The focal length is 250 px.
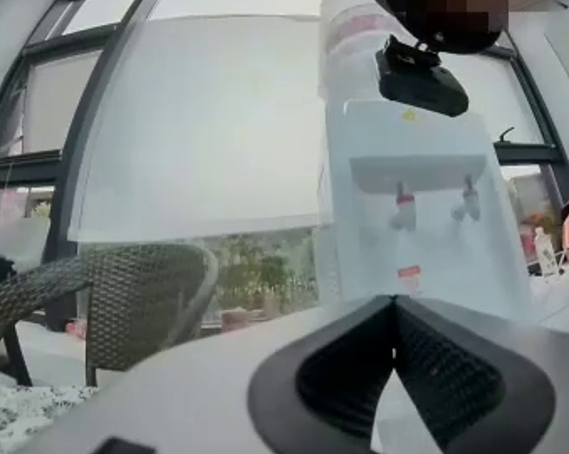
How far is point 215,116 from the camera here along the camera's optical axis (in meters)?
1.12

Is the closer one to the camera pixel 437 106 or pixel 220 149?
pixel 437 106

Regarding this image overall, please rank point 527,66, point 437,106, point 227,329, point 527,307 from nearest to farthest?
point 437,106
point 527,307
point 227,329
point 527,66

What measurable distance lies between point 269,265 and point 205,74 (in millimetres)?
955

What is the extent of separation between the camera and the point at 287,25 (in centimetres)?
119.9

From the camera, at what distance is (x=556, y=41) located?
0.64 m

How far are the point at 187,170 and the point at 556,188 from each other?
1.98 metres

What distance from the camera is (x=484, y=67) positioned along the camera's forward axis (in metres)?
1.04

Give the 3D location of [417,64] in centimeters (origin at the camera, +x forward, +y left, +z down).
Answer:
(17.7, -11.2, -15.0)

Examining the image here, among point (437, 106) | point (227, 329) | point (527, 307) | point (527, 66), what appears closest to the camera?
point (437, 106)

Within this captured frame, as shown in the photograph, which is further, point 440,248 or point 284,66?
point 284,66

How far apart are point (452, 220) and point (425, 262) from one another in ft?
0.27

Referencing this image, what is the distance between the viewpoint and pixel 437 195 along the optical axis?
34.0 cm

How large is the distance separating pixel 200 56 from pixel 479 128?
4.527ft

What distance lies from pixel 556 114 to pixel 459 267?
1586 millimetres

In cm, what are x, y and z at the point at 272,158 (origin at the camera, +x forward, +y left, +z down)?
(106.6, 5.7, -28.2)

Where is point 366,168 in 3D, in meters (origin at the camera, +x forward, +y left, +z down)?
(0.332, -0.111, -0.081)

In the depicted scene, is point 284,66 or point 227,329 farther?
point 284,66

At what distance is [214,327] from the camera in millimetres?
937

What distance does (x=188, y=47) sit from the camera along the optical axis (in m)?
1.21

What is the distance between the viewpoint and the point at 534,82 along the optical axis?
909mm

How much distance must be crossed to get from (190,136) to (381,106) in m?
0.98

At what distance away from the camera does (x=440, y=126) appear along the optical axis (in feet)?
1.05
